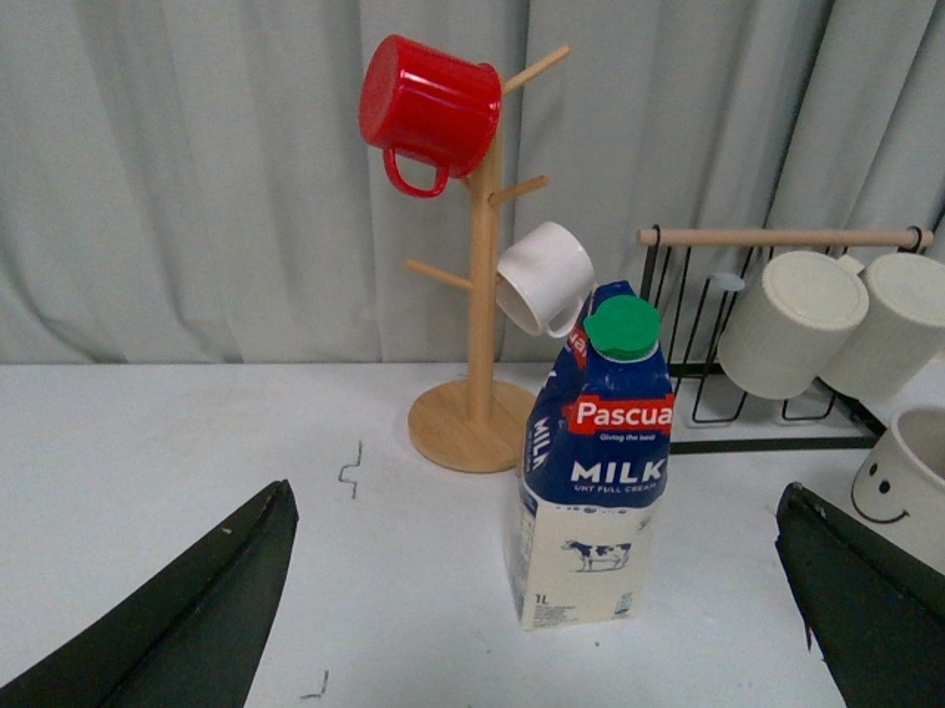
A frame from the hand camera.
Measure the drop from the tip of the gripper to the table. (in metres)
The tips are 0.259 m up.
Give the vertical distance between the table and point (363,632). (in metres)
Its height is 0.000 m.
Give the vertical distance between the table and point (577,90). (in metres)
Its height is 0.275 m.
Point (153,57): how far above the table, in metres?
It's 0.296 m up.
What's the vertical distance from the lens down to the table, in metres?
The camera is at 0.330 m.
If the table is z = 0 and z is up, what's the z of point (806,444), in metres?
Its height is 0.000 m.
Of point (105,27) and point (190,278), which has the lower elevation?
It's point (190,278).
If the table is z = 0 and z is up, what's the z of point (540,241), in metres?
It's 0.169 m up.
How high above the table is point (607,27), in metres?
Its height is 0.317 m.
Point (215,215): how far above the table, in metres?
It's 0.176 m up.
